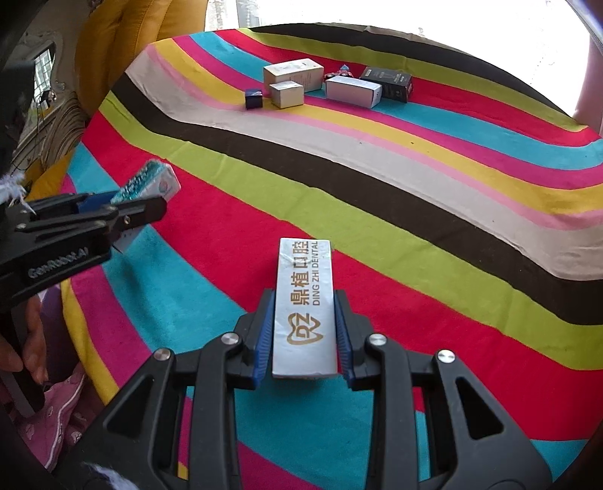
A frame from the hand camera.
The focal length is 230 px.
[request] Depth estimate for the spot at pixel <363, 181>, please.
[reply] 200 mm
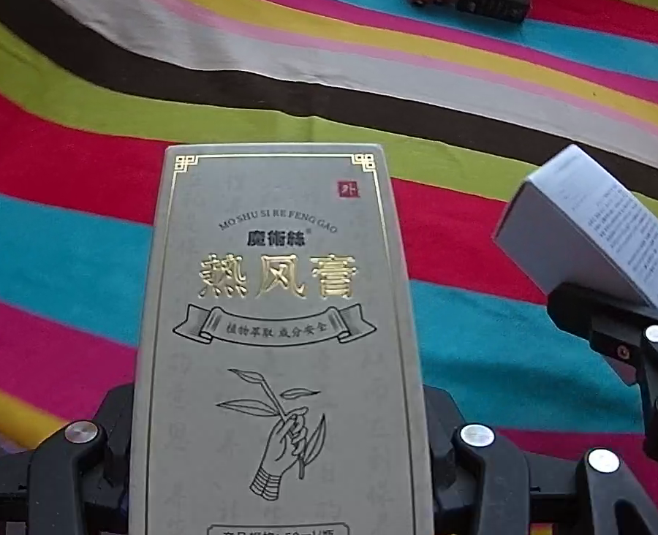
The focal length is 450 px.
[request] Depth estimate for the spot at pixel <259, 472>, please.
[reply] 75 mm
